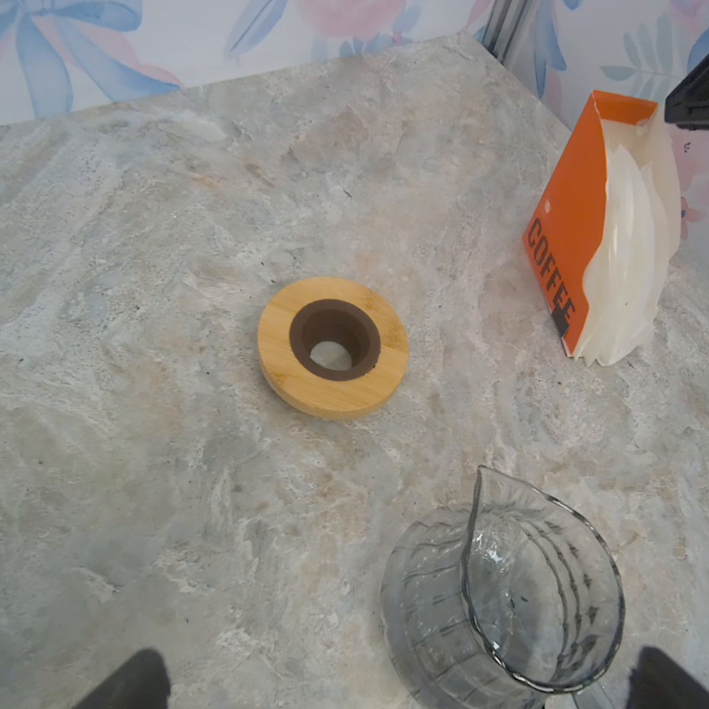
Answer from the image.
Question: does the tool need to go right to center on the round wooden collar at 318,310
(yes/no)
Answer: No

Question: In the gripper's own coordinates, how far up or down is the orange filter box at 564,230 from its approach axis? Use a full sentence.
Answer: In the wrist view, the vertical jog that puts the tool tip in line with the orange filter box at 564,230 is 2.8 centimeters up.

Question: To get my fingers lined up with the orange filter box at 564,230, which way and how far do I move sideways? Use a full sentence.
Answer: The horizontal offset in the image from the tool tip to the orange filter box at 564,230 is 13.6 centimeters right.

